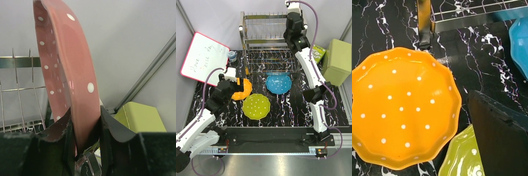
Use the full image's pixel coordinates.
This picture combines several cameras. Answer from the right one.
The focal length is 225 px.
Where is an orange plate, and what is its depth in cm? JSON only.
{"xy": [403, 106], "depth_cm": 36.3}
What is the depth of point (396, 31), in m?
0.438
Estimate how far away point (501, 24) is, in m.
0.430
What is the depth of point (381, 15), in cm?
45.7
